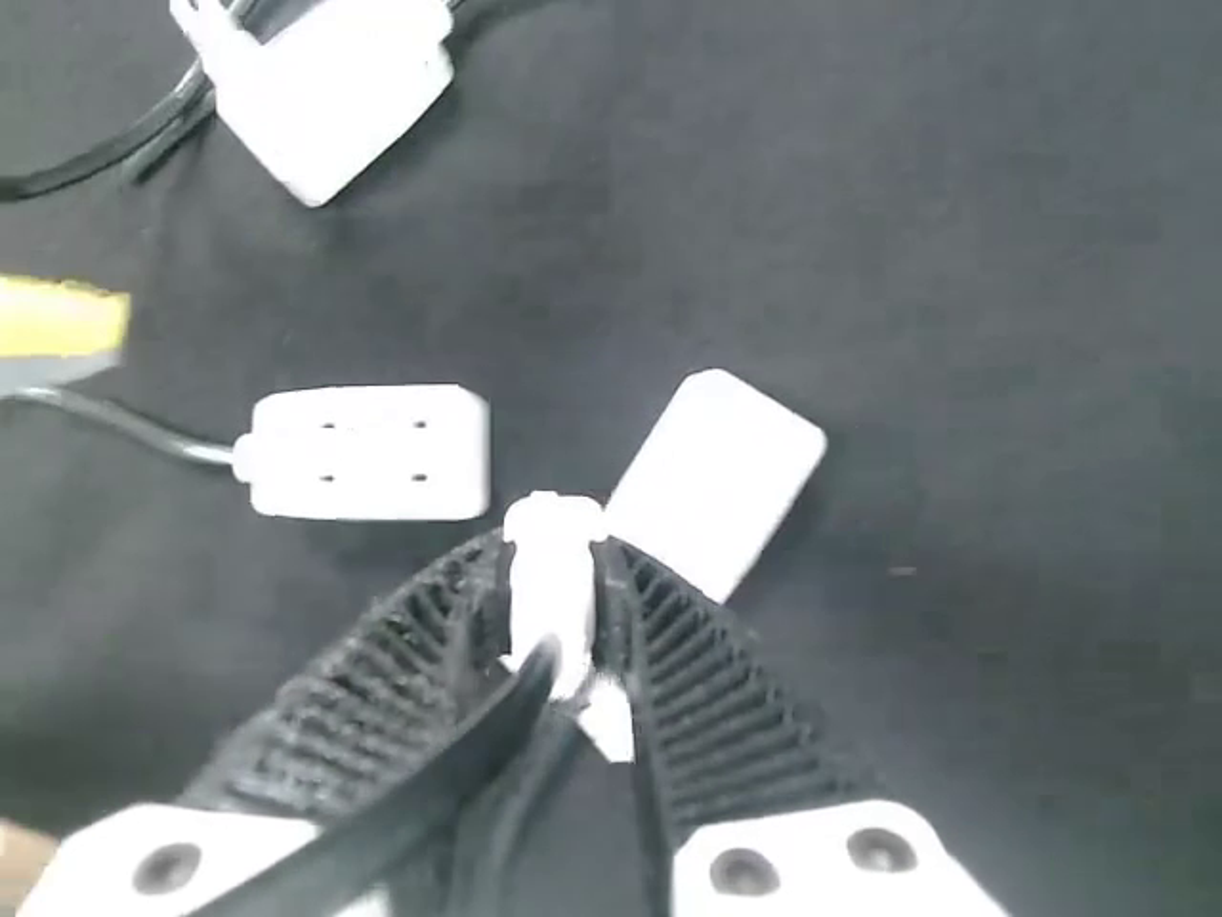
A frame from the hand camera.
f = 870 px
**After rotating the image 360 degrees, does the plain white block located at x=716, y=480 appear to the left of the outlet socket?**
no

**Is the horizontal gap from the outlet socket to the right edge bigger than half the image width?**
yes

